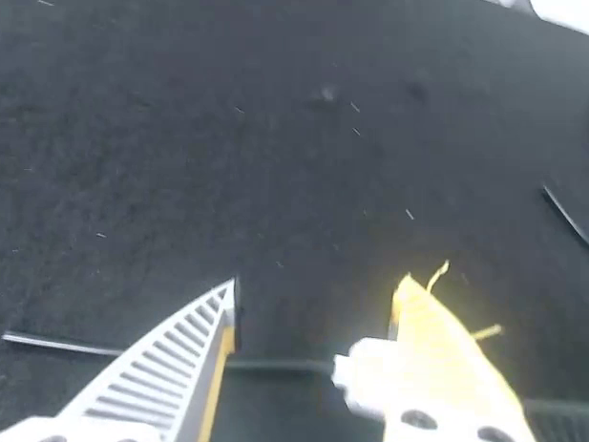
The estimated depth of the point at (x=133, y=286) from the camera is 19.1 cm.
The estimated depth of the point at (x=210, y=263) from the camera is 20.6 cm.
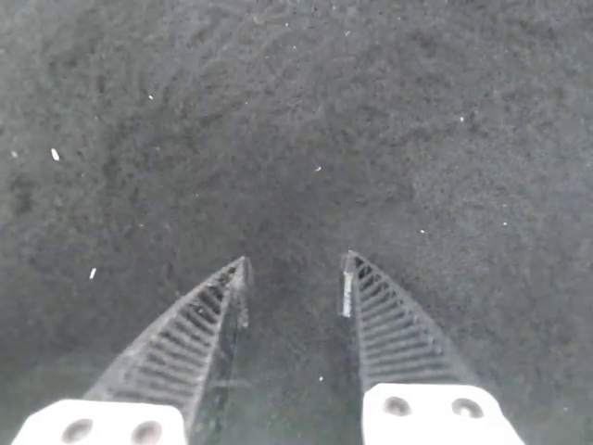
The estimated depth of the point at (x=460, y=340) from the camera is 13.3 cm.
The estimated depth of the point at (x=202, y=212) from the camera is 13.3 cm.
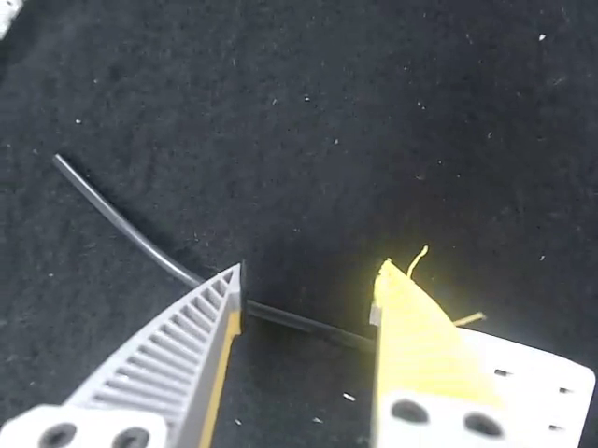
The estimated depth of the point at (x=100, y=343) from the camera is 13.5 cm.
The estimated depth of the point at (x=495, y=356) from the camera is 13.7 cm.
